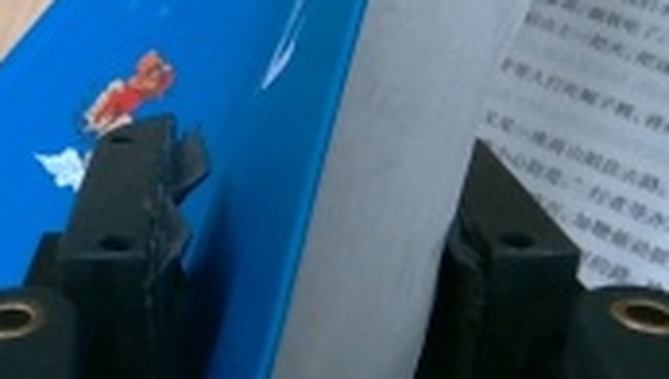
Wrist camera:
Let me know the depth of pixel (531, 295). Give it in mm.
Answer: roughly 80mm
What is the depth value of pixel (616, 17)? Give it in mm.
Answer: roughly 202mm
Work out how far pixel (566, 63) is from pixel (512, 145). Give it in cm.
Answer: roughly 2.4cm
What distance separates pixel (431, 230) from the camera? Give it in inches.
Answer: roughly 3.3in
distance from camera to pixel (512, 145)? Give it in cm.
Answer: roughly 19.1cm
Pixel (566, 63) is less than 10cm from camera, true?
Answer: no
